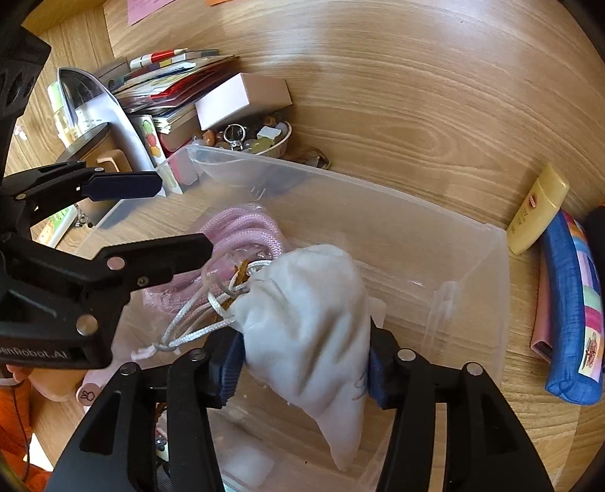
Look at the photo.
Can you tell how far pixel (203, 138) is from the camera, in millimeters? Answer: 223
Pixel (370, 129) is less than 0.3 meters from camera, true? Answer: Yes
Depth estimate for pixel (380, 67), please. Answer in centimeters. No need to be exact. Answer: 17
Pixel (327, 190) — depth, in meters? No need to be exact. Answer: 0.15
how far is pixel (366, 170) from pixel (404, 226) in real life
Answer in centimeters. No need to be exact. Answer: 14
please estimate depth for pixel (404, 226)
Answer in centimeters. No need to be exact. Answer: 14
